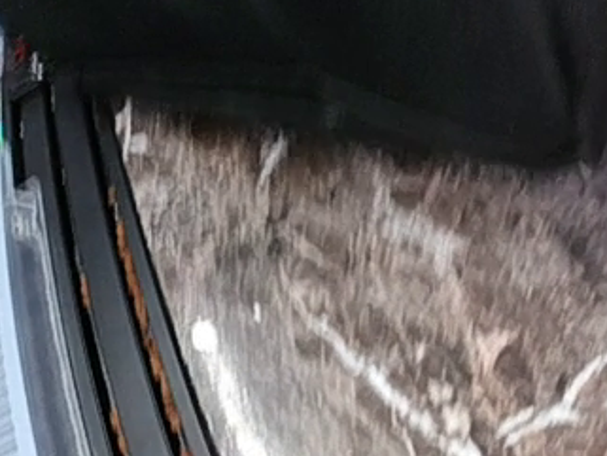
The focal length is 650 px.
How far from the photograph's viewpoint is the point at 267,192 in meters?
0.332

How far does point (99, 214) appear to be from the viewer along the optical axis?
1.187 feet

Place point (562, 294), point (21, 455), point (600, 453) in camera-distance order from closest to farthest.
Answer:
point (600, 453)
point (562, 294)
point (21, 455)

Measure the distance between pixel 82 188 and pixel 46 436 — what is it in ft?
0.497

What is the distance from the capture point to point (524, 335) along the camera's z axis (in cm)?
25.3

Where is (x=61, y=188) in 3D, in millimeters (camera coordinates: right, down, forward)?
(-152, -24, 387)

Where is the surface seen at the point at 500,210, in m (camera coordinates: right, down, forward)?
(0.089, -0.007, 0.286)

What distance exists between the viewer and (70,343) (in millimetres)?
320

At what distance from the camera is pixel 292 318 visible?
29.1cm

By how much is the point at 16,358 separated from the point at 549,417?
10.50 inches

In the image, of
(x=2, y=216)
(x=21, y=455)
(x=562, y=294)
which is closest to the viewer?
(x=562, y=294)

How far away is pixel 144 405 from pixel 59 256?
11.0 centimetres

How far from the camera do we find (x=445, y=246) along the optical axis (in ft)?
0.937

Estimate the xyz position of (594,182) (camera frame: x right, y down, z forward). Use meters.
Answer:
(0.134, -0.020, 0.277)

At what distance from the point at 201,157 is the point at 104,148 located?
74 millimetres

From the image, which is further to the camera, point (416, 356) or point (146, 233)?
point (146, 233)

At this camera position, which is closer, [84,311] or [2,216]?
[84,311]

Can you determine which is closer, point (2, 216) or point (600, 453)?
point (600, 453)

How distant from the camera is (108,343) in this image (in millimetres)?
316

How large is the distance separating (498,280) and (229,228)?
0.136m

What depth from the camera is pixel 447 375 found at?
25.5 centimetres

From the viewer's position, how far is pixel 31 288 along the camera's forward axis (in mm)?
345

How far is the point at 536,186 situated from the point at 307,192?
4.42 inches
